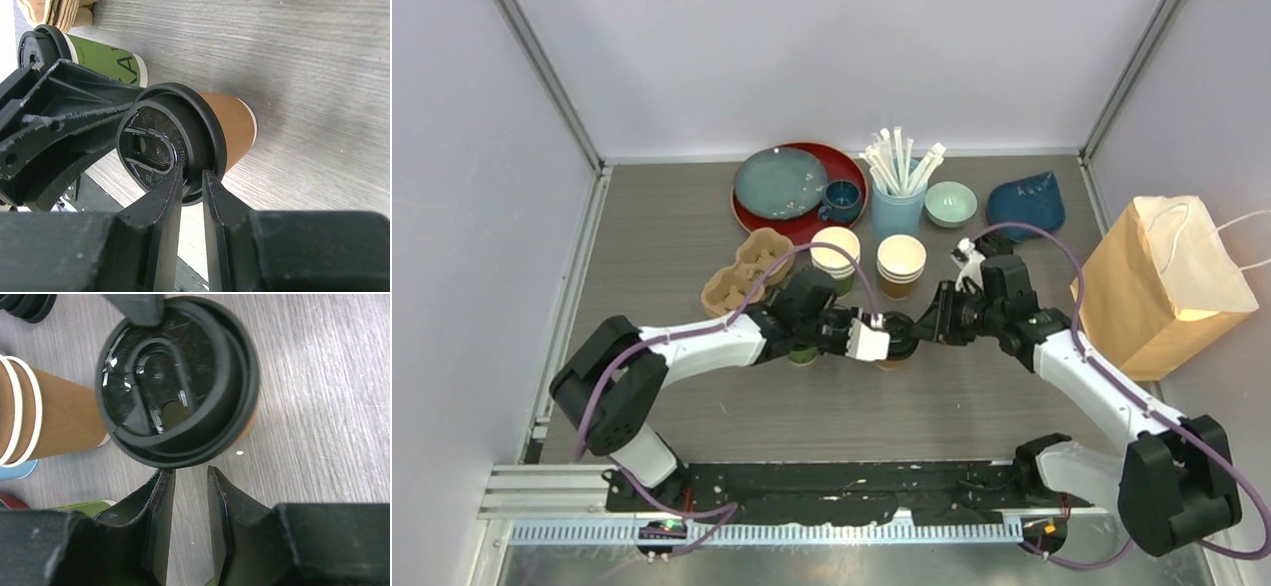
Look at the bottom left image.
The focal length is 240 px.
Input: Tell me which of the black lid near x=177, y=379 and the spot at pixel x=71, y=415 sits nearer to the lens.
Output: The black lid near x=177, y=379.
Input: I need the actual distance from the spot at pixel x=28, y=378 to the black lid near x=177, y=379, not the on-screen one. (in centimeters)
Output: ~13.0 centimeters
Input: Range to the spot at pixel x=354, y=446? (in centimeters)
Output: 16.7 centimeters or so.
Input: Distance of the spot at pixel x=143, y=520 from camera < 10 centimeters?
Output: Yep
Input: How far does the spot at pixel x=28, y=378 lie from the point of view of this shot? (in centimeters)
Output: That's 17.1 centimeters.
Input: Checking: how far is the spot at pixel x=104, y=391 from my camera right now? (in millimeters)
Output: The spot at pixel x=104, y=391 sits about 122 millimeters away.
